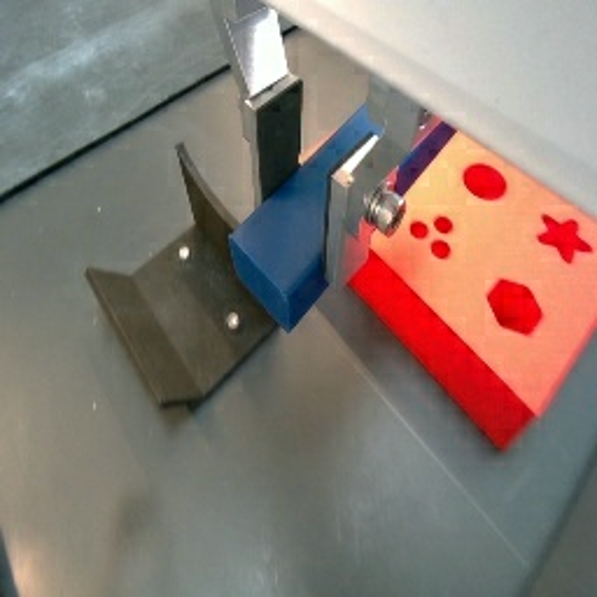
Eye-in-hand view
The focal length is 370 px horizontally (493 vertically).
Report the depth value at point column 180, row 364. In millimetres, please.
Roughly 281 mm.
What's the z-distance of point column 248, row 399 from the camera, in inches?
I'd estimate 10.9 in.
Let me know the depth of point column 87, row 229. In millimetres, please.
The camera is 363 mm from point column 87, row 229.
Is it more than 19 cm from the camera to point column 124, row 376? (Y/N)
Y
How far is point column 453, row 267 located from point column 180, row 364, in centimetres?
Somewhere around 21.2 cm.
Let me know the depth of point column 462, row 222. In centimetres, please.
Maybe 28.3 cm.
